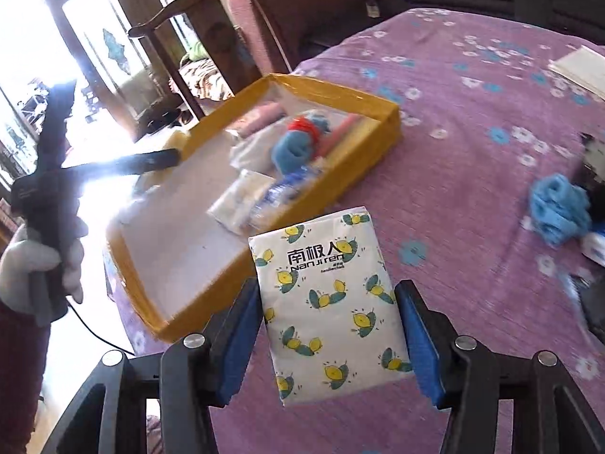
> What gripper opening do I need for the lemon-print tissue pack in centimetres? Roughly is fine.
5
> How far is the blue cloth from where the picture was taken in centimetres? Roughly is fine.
17
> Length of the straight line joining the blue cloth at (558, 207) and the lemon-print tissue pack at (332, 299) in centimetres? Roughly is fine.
19
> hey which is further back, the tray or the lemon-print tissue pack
tray
